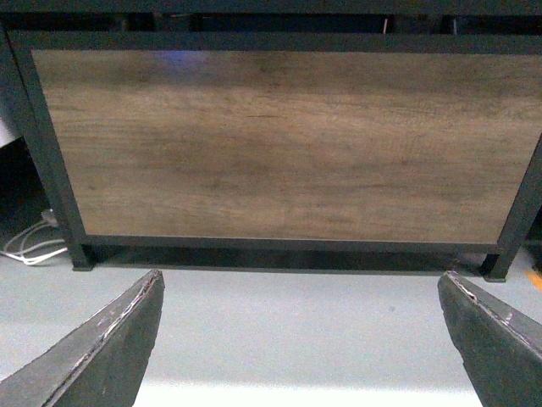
Distance of pixel [393, 139] from the lens? Roughly is fine.
about 0.63 m

the depth at pixel [96, 367]? Roughly is fine.
about 0.07 m

Say the depth of pixel [362, 114]. Roughly is fine.
about 0.61 m

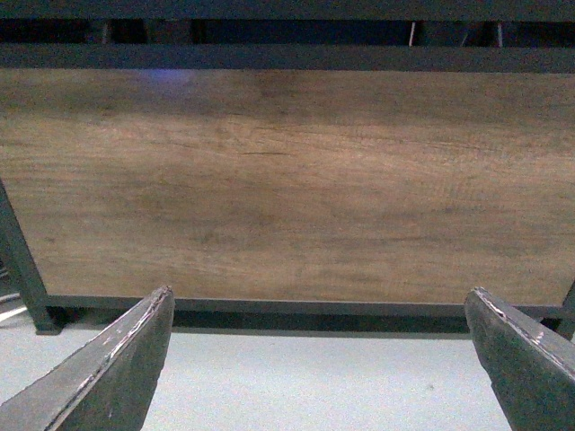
Distance of pixel [444, 152] from the lens? Roughly is fine.
about 0.50 m

the depth at pixel [377, 151]? Roughly is fine.
about 0.50 m

Say the depth of pixel [315, 180]. Roughly is fine.
about 0.52 m

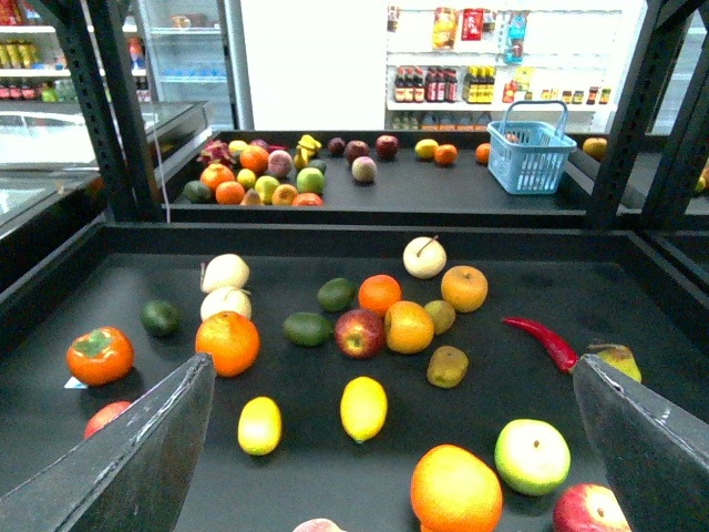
Distance of pixel [464, 472] from the lens? Roughly is fine.
about 0.45 m

the depth at pixel [310, 272]? Roughly is fine.
about 0.94 m

Say the depth of pixel [206, 156]. Roughly is fine.
about 1.40 m

